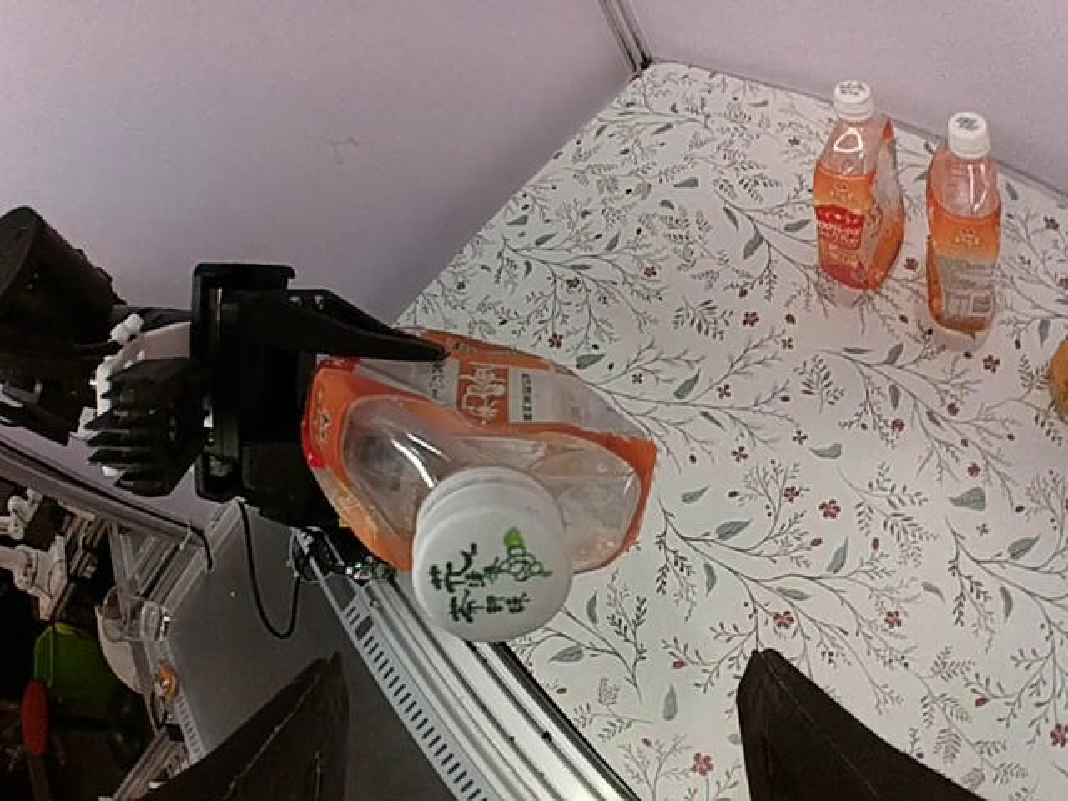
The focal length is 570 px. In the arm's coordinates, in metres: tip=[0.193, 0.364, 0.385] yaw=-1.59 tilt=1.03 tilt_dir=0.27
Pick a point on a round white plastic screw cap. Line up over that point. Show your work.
Round white plastic screw cap: at (489, 556)
Going straight down, the gripper lands at: (753, 678)
Error right in the image ≈ -0.003 m
Error up in the image ≈ 0.023 m
Image right, in the arm's axes = (cos(yaw), sin(yaw)) = (cos(-1.59), sin(-1.59)) = (-0.019, -1.000)
Image up, in the arm's axes = (-sin(yaw), cos(yaw)) = (1.000, -0.019)
Move = error right · image right + error up · image up = -0.003 · (-0.019, -1.000) + 0.023 · (1.000, -0.019) = (0.023, 0.003) m
New position = tip + move = (0.193, 0.364) + (0.023, 0.003) = (0.216, 0.367) m
Length of the move = √(0.023² + 0.003²) = 0.023 m
Lined up before the move (within 0.02 m)? 0.023 ≥ 0.02, so no
